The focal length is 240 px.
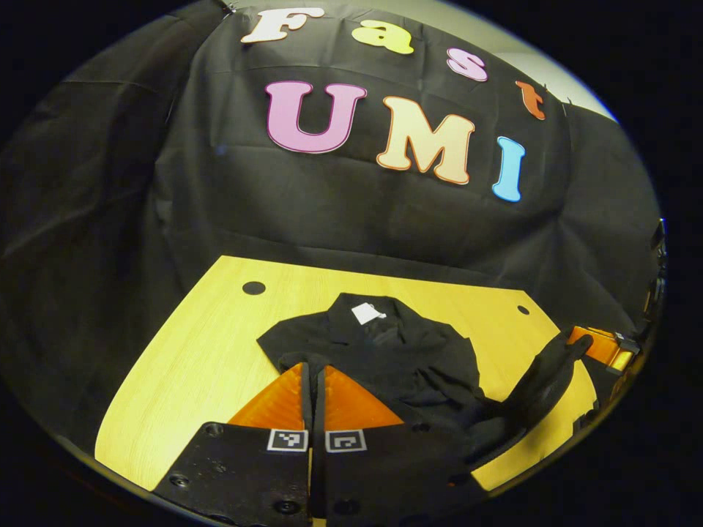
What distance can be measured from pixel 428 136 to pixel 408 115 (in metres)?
0.099

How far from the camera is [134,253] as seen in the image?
458mm

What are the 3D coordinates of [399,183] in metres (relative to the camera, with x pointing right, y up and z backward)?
(0.155, 0.279, -0.671)

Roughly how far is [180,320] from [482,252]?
0.962 meters

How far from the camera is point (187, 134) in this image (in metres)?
0.506

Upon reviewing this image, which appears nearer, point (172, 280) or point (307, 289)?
point (307, 289)

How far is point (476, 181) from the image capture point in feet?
2.211

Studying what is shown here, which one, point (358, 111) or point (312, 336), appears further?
point (358, 111)

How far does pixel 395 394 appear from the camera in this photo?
0.824 ft

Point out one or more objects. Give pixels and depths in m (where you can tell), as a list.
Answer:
- small white label (367, 313)
- black cloth wall (362, 212): 0.717 m
- yellow wooden table (192, 351): 0.268 m
- black garment (390, 351): 0.330 m

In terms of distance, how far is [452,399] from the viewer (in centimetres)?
24.2

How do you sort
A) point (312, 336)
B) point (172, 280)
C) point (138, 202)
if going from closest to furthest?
point (312, 336)
point (138, 202)
point (172, 280)

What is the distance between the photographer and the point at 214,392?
0.718 feet

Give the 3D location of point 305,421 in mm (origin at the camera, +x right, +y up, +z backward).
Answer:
(-16, -76, -76)

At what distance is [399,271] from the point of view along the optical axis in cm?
84.1

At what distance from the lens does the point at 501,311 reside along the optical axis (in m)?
0.536

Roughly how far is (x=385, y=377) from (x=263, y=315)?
0.796 feet

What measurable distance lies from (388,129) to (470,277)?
0.684 meters
